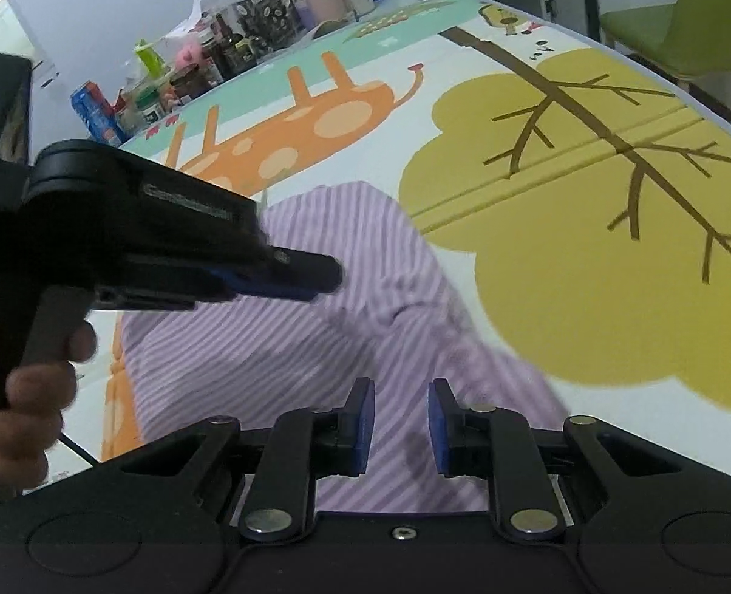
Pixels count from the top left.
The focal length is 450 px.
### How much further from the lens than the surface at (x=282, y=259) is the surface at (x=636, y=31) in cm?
81.5 centimetres.

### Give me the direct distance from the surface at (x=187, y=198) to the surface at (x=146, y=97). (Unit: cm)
80.3 centimetres.

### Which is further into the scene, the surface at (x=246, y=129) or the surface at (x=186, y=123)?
The surface at (x=186, y=123).

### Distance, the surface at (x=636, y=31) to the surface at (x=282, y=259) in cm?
139.3 centimetres.

